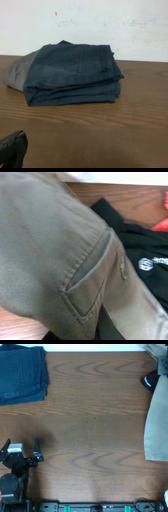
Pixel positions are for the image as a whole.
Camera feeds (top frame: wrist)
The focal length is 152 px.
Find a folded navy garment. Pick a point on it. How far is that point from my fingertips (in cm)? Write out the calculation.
Where the fingertips would meet: at (97, 138), depth ≈ 9.5 cm
Folded navy garment: at (72, 72), depth ≈ 40.0 cm
Forward = object depth - fingertip depth = 40.0 - 9.5 = 30.5 cm
Right of the fingertips ≈ -6.9 cm
Down from the fingertips ≈ -6.4 cm
Total distance = sqrt(forward^2 + right^2 + down^2) = sqrt(30.5^2 + (-6.9)^2 + (-6.4)^2) = 31.9 cm
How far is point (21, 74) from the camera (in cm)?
40.0
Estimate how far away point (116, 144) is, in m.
0.280
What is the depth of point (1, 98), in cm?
38.4
